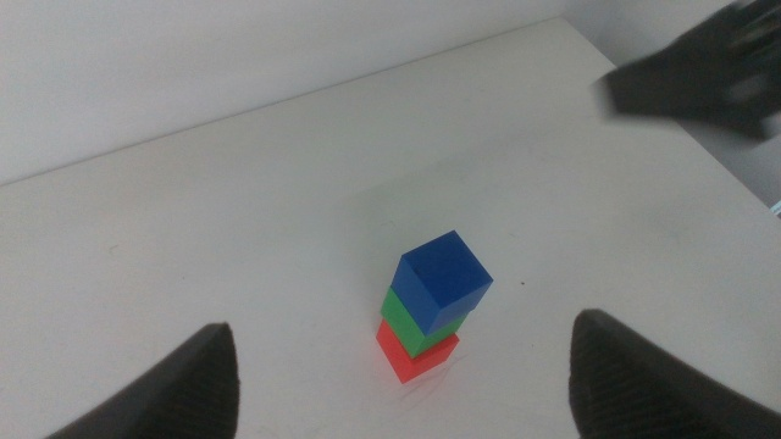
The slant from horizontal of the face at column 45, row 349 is 0°.
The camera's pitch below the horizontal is 53°.
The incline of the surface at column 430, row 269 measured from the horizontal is 5°.
